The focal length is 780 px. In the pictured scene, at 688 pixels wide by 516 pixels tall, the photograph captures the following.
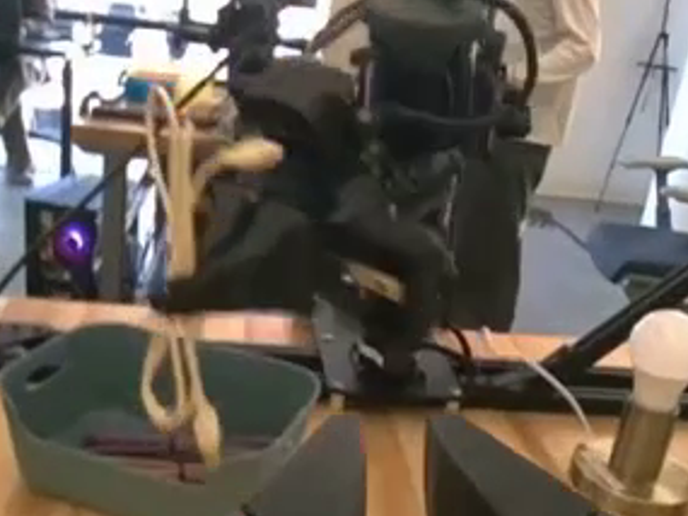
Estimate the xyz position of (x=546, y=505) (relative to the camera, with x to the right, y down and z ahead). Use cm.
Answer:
(2.0, 2.4, 7.5)

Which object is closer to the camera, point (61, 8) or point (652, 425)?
point (652, 425)

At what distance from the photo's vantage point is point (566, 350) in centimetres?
73.4

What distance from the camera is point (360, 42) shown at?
43.6 cm

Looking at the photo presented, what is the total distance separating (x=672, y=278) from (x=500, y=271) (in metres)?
1.417

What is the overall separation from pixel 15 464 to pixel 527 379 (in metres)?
0.456

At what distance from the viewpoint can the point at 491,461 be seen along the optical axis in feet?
0.285

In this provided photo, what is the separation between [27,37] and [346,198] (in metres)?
3.729

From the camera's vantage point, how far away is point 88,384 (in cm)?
60.2

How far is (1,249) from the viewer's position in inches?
128.60

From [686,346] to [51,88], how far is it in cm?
379.2

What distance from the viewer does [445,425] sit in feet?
0.325

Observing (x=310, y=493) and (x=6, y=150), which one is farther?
(x=6, y=150)

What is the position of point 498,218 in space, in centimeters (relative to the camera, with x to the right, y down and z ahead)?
(40.8, -10.2, 209.8)

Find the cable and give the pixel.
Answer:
(182,273)

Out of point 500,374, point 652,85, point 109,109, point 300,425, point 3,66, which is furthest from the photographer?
point 652,85

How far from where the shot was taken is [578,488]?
62.5 centimetres

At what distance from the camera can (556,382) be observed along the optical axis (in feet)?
2.384
